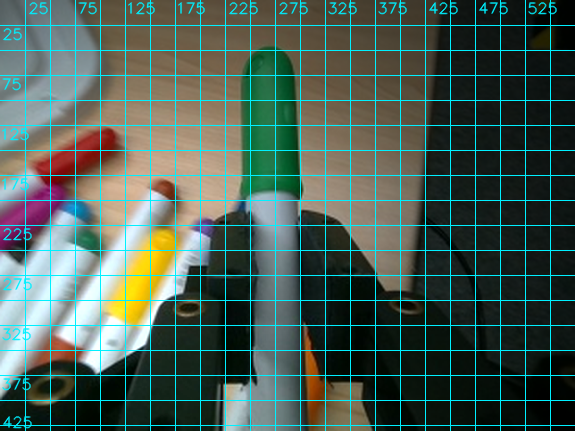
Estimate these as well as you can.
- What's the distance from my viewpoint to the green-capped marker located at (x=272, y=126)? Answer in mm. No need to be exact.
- 114 millimeters
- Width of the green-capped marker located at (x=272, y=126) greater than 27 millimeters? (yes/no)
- no
